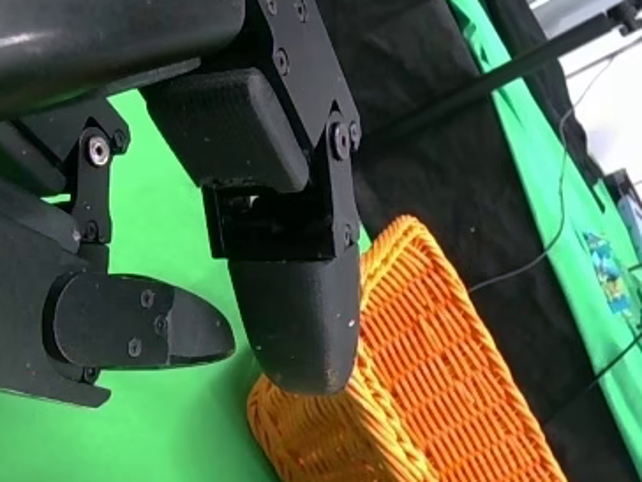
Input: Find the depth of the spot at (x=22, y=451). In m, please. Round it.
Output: I'd say 0.24 metres.
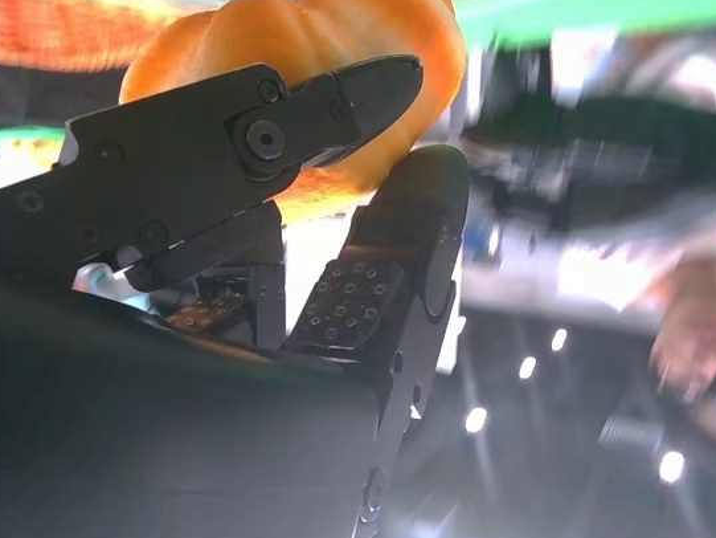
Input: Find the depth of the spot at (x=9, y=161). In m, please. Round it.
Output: I'd say 0.89 metres.
